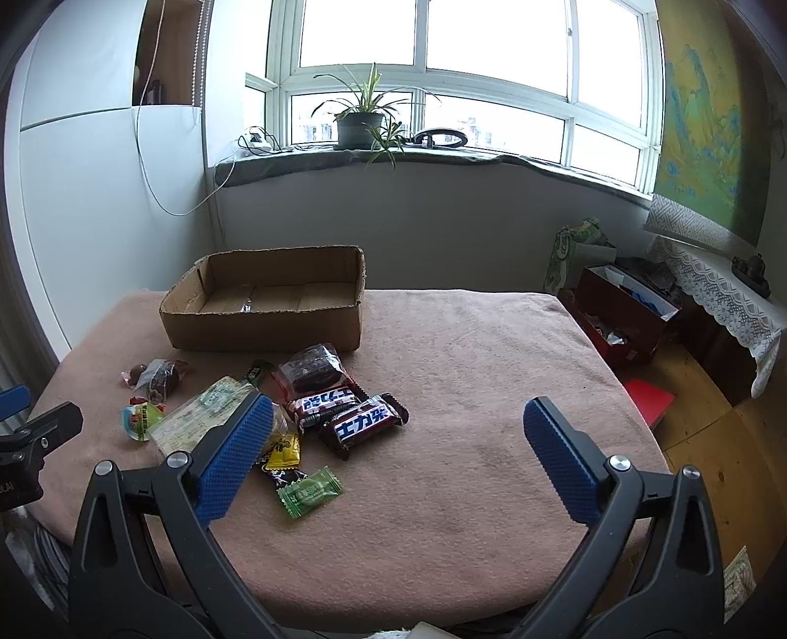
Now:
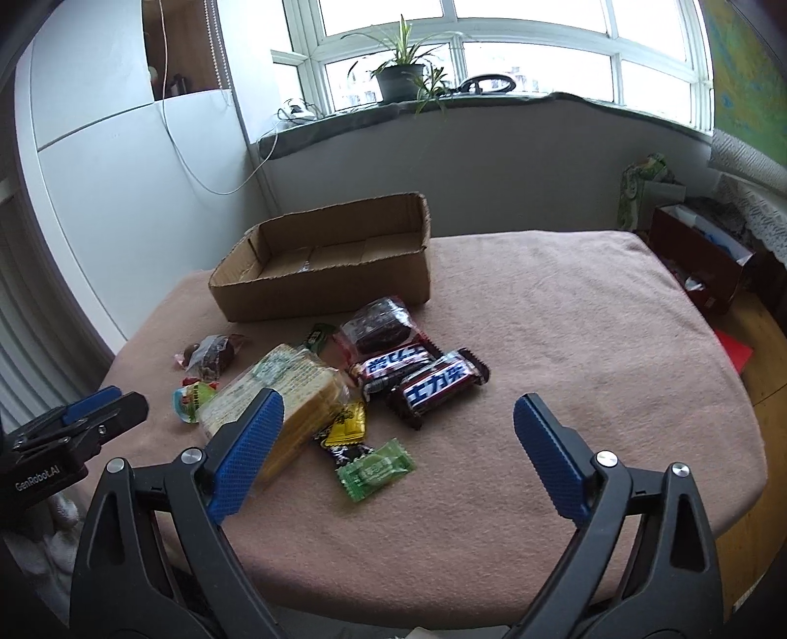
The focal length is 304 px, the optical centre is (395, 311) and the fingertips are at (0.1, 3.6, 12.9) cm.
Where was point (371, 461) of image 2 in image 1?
[306, 484]
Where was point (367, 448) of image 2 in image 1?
[302, 473]
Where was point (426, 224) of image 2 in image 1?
[361, 280]
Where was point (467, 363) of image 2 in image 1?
[389, 406]
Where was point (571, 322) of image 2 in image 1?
[484, 375]
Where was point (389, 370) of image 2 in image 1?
[321, 408]
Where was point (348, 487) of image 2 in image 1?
[287, 506]
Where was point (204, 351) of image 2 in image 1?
[152, 373]
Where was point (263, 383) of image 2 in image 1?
[211, 411]
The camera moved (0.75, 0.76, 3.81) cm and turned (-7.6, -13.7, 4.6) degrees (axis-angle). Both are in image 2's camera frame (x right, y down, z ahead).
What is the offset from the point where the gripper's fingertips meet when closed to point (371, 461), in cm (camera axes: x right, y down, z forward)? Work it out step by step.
Same point in image 1: (306, 484)
Lens distortion: too large to triangulate
Depth by eye ≈ 17.8 cm
Right of the camera ≈ -1.6 cm
Down from the camera ≈ 9.6 cm
From the fingertips = (right, down, depth) − fingertips = (-1.6, 9.6, 17.8) − (0.1, 3.6, 12.9) = (-1.7, 6.0, 4.9) cm
Is that point where the fingertips would close? no
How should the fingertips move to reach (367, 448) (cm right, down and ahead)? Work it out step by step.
Same point in image 1: (302, 473)
Lens distortion: too large to triangulate
Depth by eye ≈ 19.0 cm
Right of the camera ≈ -1.9 cm
Down from the camera ≈ 9.3 cm
From the fingertips = (right, down, depth) − fingertips = (-1.9, 9.3, 19.0) − (0.1, 3.6, 12.9) = (-2.0, 5.7, 6.1) cm
Is that point where the fingertips would close? no
